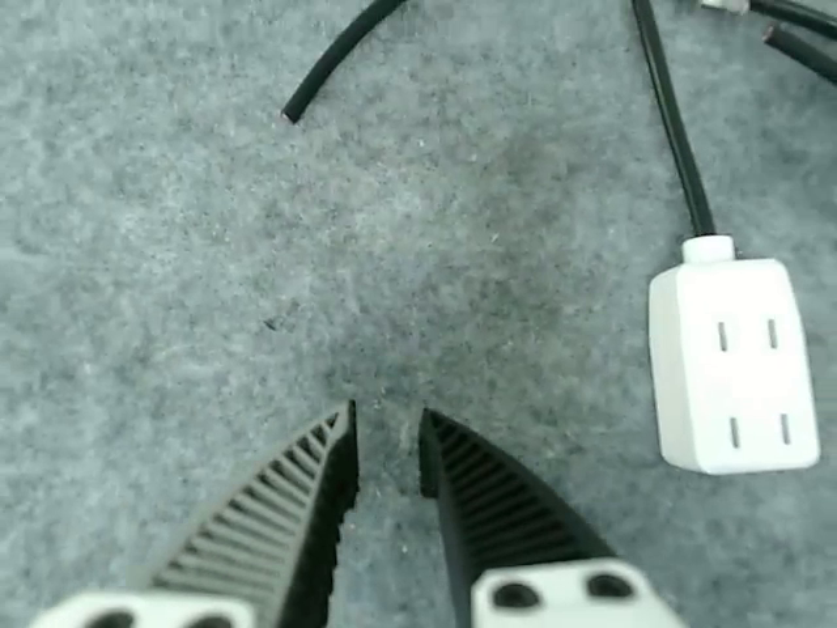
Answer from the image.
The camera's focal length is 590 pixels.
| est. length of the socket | 0.051 m |
